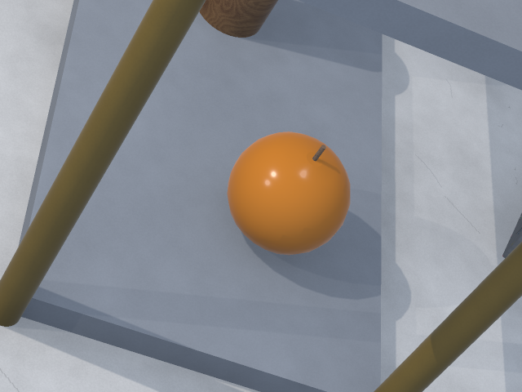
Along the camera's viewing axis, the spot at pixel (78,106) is 73.8 cm out.
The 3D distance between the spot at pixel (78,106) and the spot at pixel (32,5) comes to 8.8 cm.
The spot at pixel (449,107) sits 90.2 cm from the camera.
